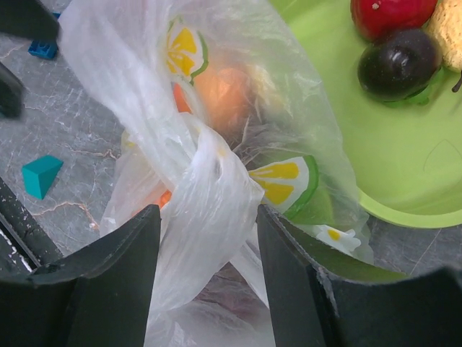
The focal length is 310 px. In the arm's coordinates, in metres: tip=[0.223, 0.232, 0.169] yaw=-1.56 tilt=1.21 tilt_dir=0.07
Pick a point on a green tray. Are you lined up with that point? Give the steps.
Green tray: at (432, 153)
Spot straight below the gripper: (209, 210)
Offset right in the image: about 0.183 m
Offset up in the image: about 0.077 m
Image right, in the arm's axes = (cos(yaw), sin(yaw)) = (cos(-1.56), sin(-1.56)) = (0.011, -1.000)
Image up, in the arm's axes = (-sin(yaw), cos(yaw)) = (1.000, 0.011)
Move = offset right * image right + offset up * image up = 0.183 * (0.011, -1.000) + 0.077 * (1.000, 0.011) = (0.079, -0.182) m
Goal = tip + move = (0.223, 0.232) + (0.079, -0.182) = (0.302, 0.050) m
Distance to move = sqrt(0.079^2 + (-0.182)^2) = 0.198 m
Lined up (within 0.02 m)? 0.198 >= 0.02, so no
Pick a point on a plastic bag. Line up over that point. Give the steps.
Plastic bag: at (194, 66)
Spot straight below the gripper: (209, 210)
Offset right in the image: about -0.011 m
Offset up in the image: about 0.093 m
Image right, in the arm's axes = (cos(yaw), sin(yaw)) = (cos(-1.56), sin(-1.56)) = (0.011, -1.000)
Image up, in the arm's axes = (-sin(yaw), cos(yaw)) = (1.000, 0.011)
Move = offset right * image right + offset up * image up = -0.011 * (0.011, -1.000) + 0.093 * (1.000, 0.011) = (0.093, 0.012) m
Goal = tip + move = (0.223, 0.232) + (0.093, 0.012) = (0.316, 0.244) m
Distance to move = sqrt(0.093^2 + 0.012^2) = 0.094 m
Lined up before moving (within 0.02 m)? 0.094 >= 0.02, so no
